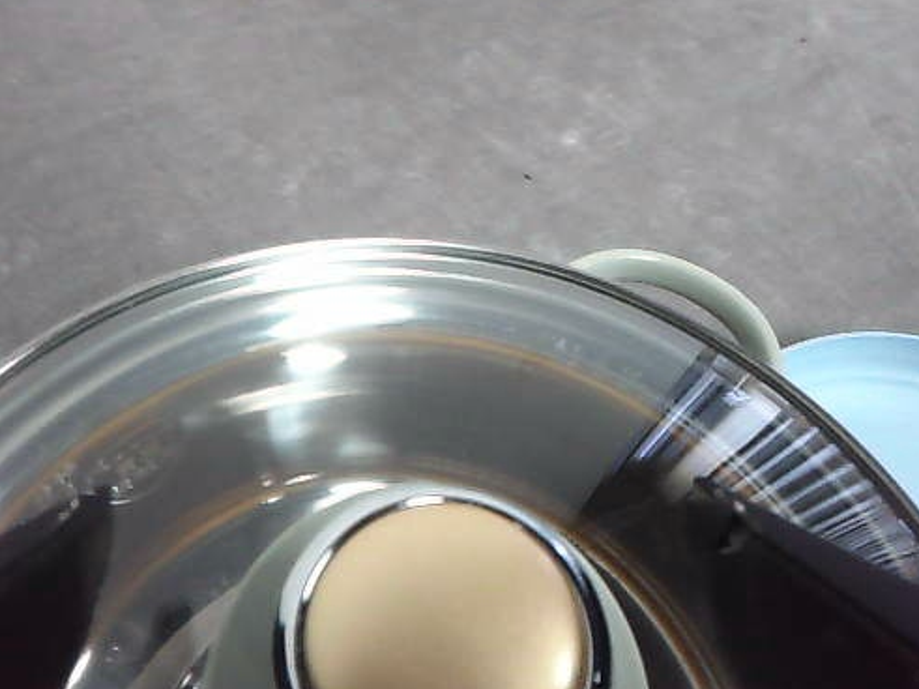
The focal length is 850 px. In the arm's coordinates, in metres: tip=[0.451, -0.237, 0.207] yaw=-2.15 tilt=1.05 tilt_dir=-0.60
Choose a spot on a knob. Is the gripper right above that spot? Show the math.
Knob: at (444, 637)
Where the gripper would land: (400, 509)
Gap right in the picture ≈ 0.006 m
Gap up in the picture ≈ -0.020 m
Picture right, in the arm's axes = (cos(yaw), sin(yaw)) = (cos(-2.15), sin(-2.15)) = (-0.547, -0.837)
Picture up, in the arm's axes = (-sin(yaw), cos(yaw)) = (0.837, -0.547)
Move = gap right · picture right + gap up · picture up = 0.006 · (-0.547, -0.837) + (-0.020) · (0.837, -0.547) = (-0.020, 0.006) m
Target = tip + move = (0.451, -0.237) + (-0.020, 0.006) = (0.431, -0.231) m
Length of the move = √((-0.020)² + 0.006²) = 0.021 m
Lined up (within 0.02 m)? 0.021 ≥ 0.02, so no
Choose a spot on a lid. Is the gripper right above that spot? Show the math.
Lid: at (352, 356)
Where the gripper would land: (400, 509)
Gap right in the picture ≈ -0.010 m
Gap up in the picture ≈ 0.071 m
Picture right, in the arm's axes = (cos(yaw), sin(yaw)) = (cos(-2.15), sin(-2.15)) = (-0.547, -0.837)
Picture up, in the arm's axes = (-sin(yaw), cos(yaw)) = (0.837, -0.547)
Move = gap right · picture right + gap up · picture up = -0.010 · (-0.547, -0.837) + 0.071 · (0.837, -0.547) = (0.065, -0.030) m
Target = tip + move = (0.451, -0.237) + (0.065, -0.030) = (0.516, -0.267) m
Length of the move = √(0.065² + (-0.030)²) = 0.072 m
Lined up (within 0.02 m)? 0.072 ≥ 0.02, so no
